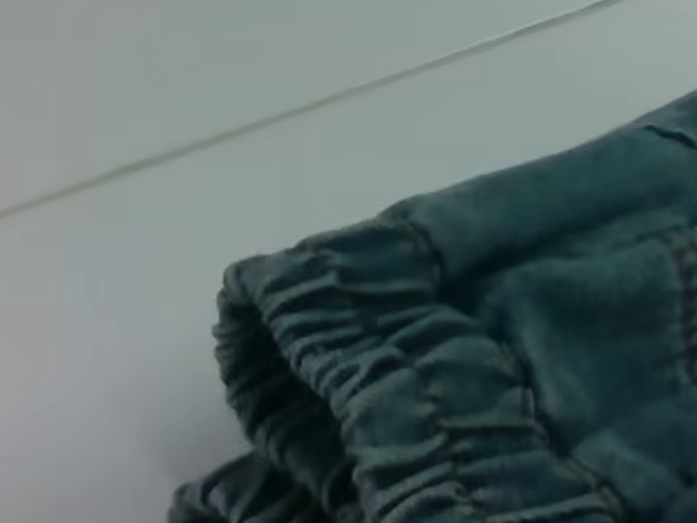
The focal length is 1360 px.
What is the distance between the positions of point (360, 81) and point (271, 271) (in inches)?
7.31

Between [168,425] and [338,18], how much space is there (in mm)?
204

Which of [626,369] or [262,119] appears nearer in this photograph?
[626,369]

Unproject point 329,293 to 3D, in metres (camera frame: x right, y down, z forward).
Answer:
(-0.003, 0.006, 0.247)

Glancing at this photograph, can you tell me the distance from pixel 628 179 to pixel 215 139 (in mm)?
149

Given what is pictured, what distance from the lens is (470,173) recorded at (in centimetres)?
37.7

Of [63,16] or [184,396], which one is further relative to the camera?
[63,16]

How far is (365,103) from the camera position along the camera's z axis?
0.413 metres

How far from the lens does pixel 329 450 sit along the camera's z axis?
0.817ft

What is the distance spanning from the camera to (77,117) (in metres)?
0.412

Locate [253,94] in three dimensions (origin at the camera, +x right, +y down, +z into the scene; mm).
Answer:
(-29, -52, 420)

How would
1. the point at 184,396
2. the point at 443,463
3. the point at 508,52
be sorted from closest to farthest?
the point at 443,463 → the point at 184,396 → the point at 508,52

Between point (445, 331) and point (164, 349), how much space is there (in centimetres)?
9.9

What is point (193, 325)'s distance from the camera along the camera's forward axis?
328 millimetres

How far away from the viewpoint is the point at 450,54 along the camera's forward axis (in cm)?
43.7

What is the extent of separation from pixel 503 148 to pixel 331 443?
0.526 feet

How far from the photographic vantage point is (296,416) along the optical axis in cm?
25.2

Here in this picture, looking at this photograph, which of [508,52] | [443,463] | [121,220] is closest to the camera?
[443,463]

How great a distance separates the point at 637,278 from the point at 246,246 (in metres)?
0.119

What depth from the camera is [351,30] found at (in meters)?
0.454

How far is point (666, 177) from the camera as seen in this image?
29.4cm

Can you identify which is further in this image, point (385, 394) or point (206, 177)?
point (206, 177)

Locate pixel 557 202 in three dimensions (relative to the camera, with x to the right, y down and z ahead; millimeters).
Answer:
(42, -12, 277)
